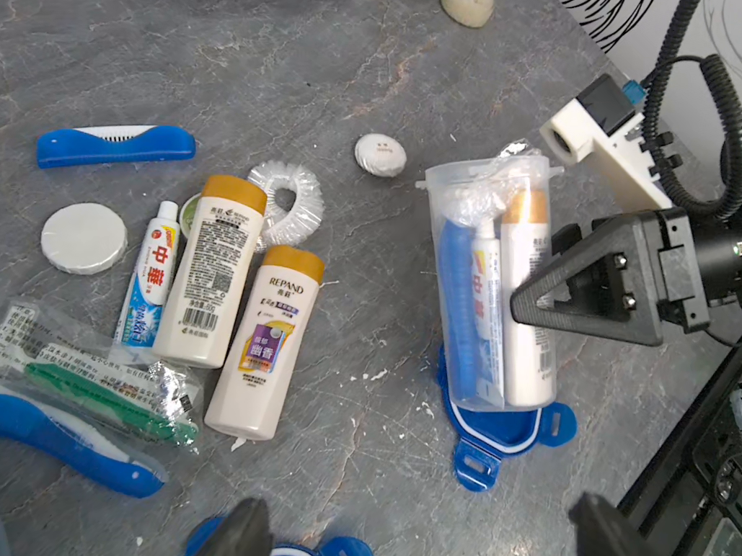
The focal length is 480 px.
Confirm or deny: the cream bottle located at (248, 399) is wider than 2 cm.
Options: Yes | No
Yes
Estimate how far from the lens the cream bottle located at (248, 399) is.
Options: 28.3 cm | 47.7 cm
28.3 cm
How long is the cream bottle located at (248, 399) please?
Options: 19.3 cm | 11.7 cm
11.7 cm
